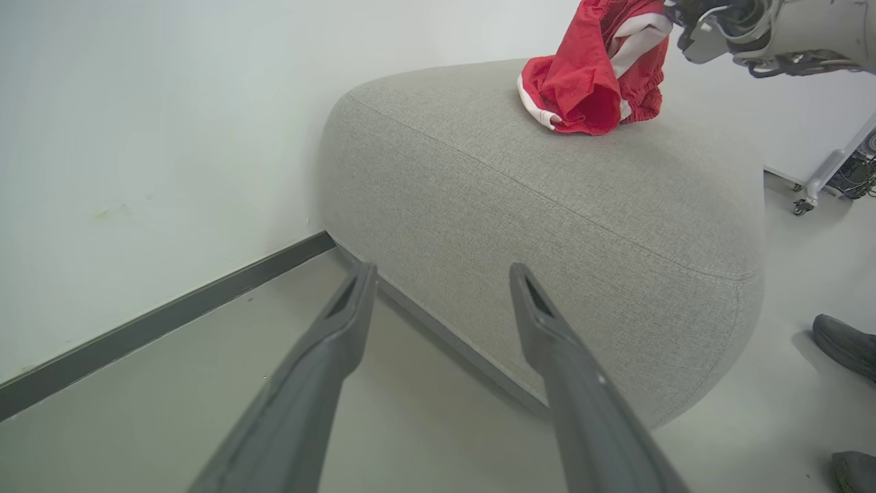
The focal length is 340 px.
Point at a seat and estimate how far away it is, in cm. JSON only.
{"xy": [548, 226], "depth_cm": 31.0}
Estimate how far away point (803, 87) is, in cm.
110.6
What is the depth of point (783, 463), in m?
0.476
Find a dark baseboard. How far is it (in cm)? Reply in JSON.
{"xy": [164, 329], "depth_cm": 48.2}
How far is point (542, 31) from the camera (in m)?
0.828
